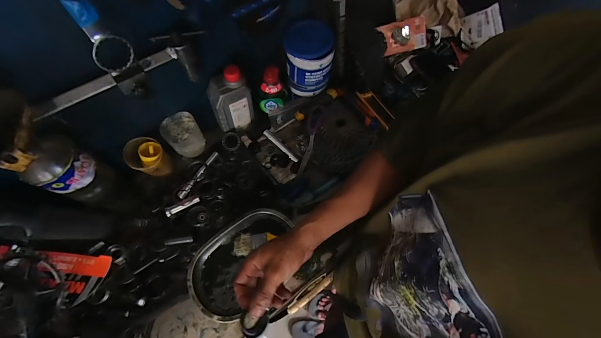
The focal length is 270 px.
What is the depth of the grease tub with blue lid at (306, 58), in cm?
60.9
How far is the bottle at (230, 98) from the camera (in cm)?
58.1
